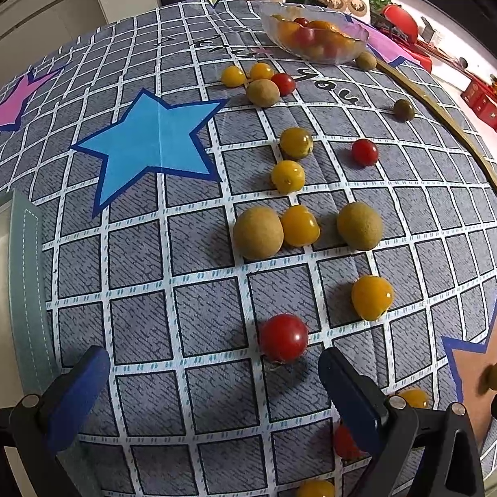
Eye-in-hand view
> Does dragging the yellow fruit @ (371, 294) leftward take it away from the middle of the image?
no
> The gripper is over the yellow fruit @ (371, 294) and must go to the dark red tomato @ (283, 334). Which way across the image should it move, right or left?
left
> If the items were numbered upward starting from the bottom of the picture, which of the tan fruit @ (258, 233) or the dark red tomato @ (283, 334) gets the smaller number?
the dark red tomato
